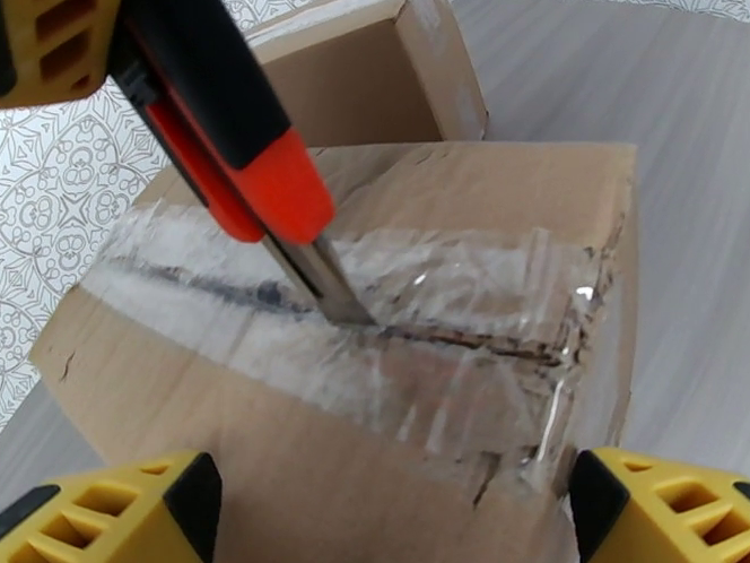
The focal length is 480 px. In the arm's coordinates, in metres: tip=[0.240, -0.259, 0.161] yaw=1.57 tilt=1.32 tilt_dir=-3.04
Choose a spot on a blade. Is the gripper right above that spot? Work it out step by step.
Blade: at (325, 284)
Where the gripper would land: (402, 484)
Offset right in the image ≈ -0.006 m
Offset up in the image ≈ 0.037 m
Image right, in the arm's axes = (cos(yaw), sin(yaw)) = (cos(1.57), sin(1.57)) = (0.001, 1.000)
Image up, in the arm's axes = (-sin(yaw), cos(yaw)) = (-1.000, 0.001)
Move = offset right × image right + offset up × image up = -0.006 × (0.001, 1.000) + 0.037 × (-1.000, 0.001) = (-0.037, -0.006) m
Goal = tip + move = (0.240, -0.259) + (-0.037, -0.006) = (0.203, -0.265) m
Length of the move = √((-0.037)² + (-0.006)²) = 0.037 m
Lined up (within 0.02 m)? 0.037 ≥ 0.02, so no
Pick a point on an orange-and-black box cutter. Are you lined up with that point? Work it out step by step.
Orange-and-black box cutter: at (251, 138)
Where the gripper would land: (402, 484)
Offset right in the image ≈ 0.000 m
Offset up in the image ≈ 0.032 m
Image right, in the arm's axes = (cos(yaw), sin(yaw)) = (cos(1.57), sin(1.57)) = (0.001, 1.000)
Image up, in the arm's axes = (-sin(yaw), cos(yaw)) = (-1.000, 0.001)
Move = offset right × image right + offset up × image up = 0.000 × (0.001, 1.000) + 0.032 × (-1.000, 0.001) = (-0.032, 0.000) m
Goal = tip + move = (0.240, -0.259) + (-0.032, 0.000) = (0.208, -0.259) m
Length of the move = √((-0.032)² + 0.000²) = 0.032 m
Lined up (within 0.02 m)? 0.032 ≥ 0.02, so no
